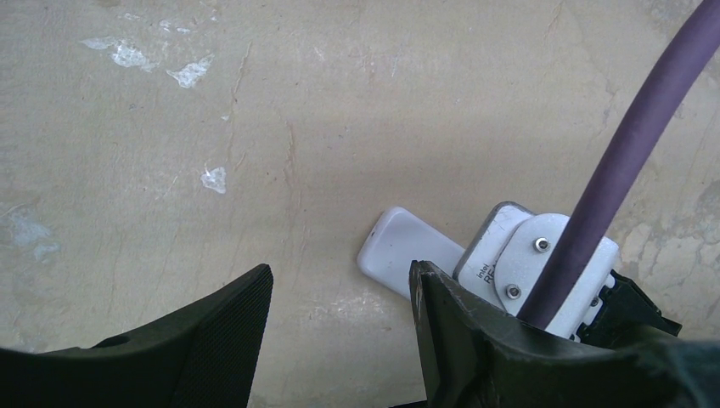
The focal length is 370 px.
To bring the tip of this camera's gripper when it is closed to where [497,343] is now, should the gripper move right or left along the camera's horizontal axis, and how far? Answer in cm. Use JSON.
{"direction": "right", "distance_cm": 3.4}

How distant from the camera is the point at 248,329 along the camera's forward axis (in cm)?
11.5

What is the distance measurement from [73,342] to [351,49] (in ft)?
0.871

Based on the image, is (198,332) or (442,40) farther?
(442,40)

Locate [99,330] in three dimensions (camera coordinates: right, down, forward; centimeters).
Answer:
(-16.8, 7.8, 22.8)

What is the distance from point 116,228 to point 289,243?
108 millimetres

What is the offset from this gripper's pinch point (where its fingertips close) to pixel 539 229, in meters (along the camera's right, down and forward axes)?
(0.094, -0.013, 0.031)

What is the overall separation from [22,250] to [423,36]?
11.82 inches

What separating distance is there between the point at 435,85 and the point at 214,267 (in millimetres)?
209

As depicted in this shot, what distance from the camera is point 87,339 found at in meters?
0.227

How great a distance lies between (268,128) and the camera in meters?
0.250

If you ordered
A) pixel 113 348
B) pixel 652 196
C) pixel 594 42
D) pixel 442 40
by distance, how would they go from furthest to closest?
pixel 652 196 > pixel 594 42 > pixel 442 40 > pixel 113 348

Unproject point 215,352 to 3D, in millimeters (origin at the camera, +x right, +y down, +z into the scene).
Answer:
(-38, 36, 91)

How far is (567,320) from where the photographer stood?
162mm

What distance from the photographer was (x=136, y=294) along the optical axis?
23.3 cm

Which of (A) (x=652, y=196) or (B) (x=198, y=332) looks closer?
(B) (x=198, y=332)

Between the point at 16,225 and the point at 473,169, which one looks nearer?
the point at 16,225

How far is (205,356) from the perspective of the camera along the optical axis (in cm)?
8.5

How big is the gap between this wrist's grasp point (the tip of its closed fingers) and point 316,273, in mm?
121

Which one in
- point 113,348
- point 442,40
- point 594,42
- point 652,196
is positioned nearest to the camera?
point 113,348

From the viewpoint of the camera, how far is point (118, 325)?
231mm

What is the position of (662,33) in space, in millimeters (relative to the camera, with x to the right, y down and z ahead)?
(280, -164, 341)

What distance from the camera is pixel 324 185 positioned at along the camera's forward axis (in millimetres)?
262

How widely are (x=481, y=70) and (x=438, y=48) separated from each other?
0.133 ft

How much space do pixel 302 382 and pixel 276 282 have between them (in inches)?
3.05

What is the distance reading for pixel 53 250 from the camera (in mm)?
220

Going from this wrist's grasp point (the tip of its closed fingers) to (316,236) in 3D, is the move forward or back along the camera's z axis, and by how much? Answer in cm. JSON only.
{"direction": "forward", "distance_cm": 11.4}
